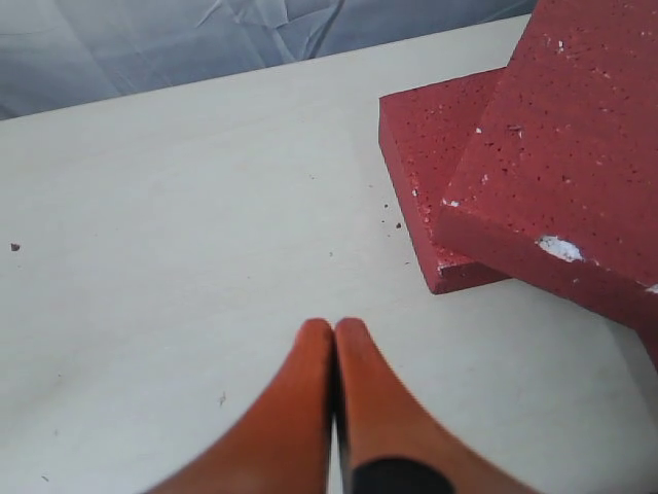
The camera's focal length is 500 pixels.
tcp to the tilted brick at pixel (576, 135) along the approach axis, how far
13.4 cm
Could you work out how far sideways the hand must move to line up with the tilted brick at pixel (576, 135)?
11.3 cm right
quick one: wrist camera frame, up or down for the fingers to point at the tilted brick at pixel (576, 135)
up
